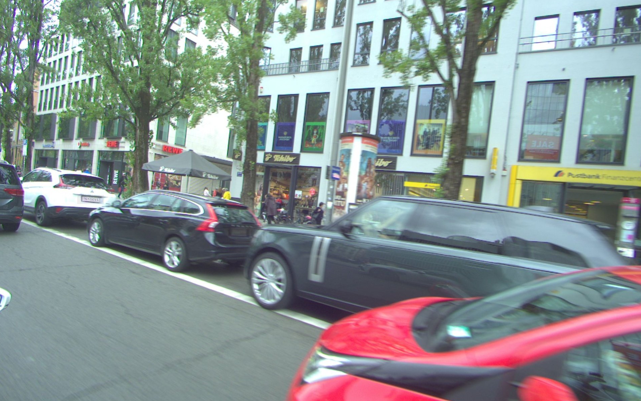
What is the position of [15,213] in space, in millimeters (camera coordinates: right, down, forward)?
(-6748, 279, 7353)

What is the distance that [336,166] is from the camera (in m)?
10.6

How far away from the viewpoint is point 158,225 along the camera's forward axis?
648cm

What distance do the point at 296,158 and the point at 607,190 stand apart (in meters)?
15.1

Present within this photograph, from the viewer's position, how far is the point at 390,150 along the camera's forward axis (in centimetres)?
1773

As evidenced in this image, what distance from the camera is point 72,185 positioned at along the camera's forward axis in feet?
31.2

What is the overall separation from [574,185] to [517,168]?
7.19 feet

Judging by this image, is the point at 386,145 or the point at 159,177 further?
the point at 159,177

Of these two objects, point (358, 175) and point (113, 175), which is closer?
point (358, 175)

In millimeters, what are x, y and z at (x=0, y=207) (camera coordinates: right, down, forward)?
(-6872, 157, 7145)

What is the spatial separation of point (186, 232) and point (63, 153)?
1785 inches

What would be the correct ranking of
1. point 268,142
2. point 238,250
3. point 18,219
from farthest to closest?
1. point 268,142
2. point 18,219
3. point 238,250

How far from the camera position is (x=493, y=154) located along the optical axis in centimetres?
1533

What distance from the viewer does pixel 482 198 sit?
1550 cm

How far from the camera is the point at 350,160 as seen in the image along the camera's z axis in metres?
11.9

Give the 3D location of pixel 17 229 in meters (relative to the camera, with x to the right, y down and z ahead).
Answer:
(-7.06, 0.66, 7.74)

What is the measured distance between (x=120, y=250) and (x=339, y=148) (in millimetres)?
6657

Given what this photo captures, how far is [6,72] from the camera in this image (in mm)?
25176

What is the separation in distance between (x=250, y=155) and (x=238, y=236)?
22.2ft

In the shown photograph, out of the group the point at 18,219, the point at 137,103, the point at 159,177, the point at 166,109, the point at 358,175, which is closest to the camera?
the point at 18,219

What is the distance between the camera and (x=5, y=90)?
100 ft

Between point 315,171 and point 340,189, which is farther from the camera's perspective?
point 315,171

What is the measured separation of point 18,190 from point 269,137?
1504 centimetres
